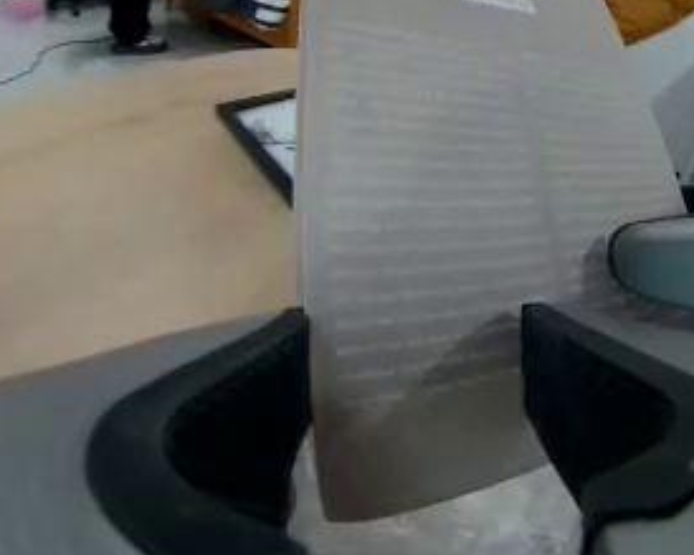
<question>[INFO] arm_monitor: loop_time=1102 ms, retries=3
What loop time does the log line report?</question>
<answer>The log line reports a loop time of 1102 ms.</answer>
<question>What's the distance from my viewpoint to the spot at 457,165 (metres)? Just the number.</question>
<answer>0.10</answer>
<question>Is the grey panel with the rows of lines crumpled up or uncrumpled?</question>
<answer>Uncrumpled</answer>
<question>If you measured from the camera, would the spot at 457,424 or the spot at 282,110 be closer?</question>
<answer>spot at 457,424</answer>
<question>Tell me how far into the scene the spot at 378,234 sits, measured from the camera. [metres] Just the number.</question>
<answer>0.10</answer>
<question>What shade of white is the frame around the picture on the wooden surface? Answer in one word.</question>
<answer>Black</answer>
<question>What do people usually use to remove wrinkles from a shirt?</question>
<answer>A clothes iron</answer>
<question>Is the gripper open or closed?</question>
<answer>Open</answer>
